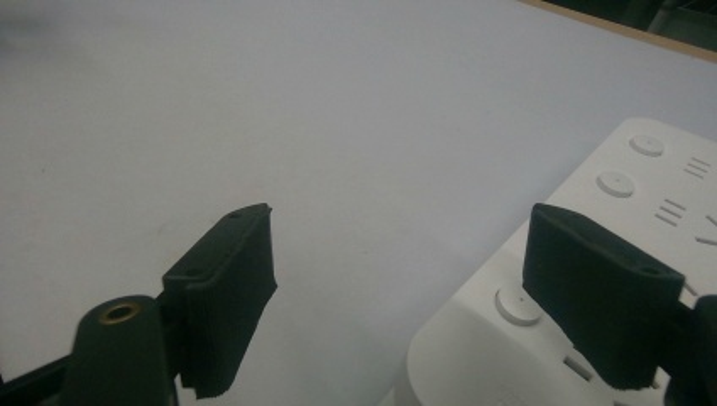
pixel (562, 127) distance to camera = 24.1 cm
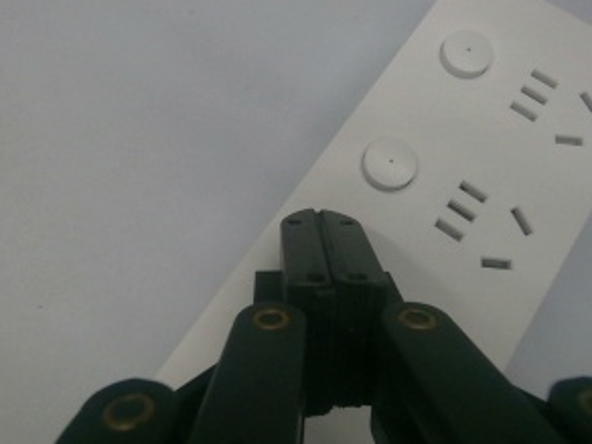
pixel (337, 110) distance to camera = 15.4 cm
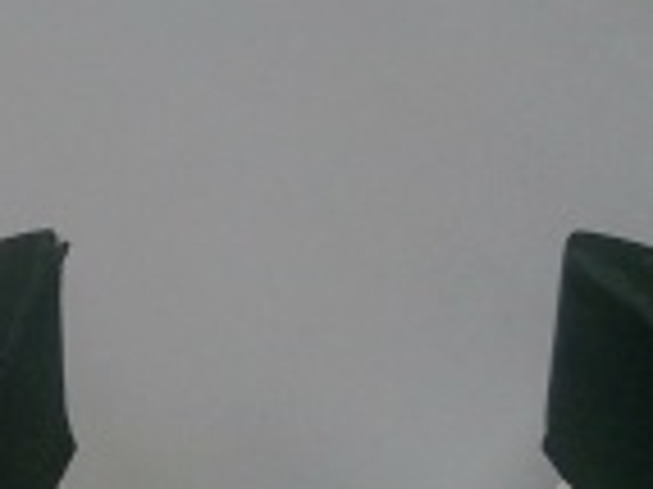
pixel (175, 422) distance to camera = 24.0 cm
